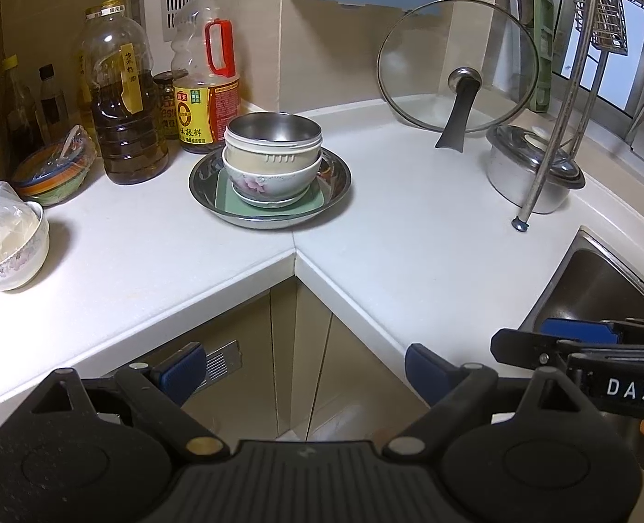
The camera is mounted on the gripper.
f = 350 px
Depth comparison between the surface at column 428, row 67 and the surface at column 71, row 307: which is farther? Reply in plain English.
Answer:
Looking at the surface at column 428, row 67 and the surface at column 71, row 307, the one further back is the surface at column 428, row 67.
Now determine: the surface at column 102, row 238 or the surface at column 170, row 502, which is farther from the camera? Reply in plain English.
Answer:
Comparing how far the surface at column 102, row 238 and the surface at column 170, row 502 are from the camera, the farther is the surface at column 102, row 238.
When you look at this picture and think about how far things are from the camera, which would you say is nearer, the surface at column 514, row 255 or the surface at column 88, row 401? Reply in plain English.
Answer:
Between the surface at column 514, row 255 and the surface at column 88, row 401, the one closer to the camera is the surface at column 88, row 401.
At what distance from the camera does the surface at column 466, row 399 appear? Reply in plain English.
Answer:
The z-distance from the camera to the surface at column 466, row 399 is 0.077 m.
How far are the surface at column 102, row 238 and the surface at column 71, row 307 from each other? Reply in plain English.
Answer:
Taking depth into account, the surface at column 102, row 238 and the surface at column 71, row 307 are 0.114 m apart.
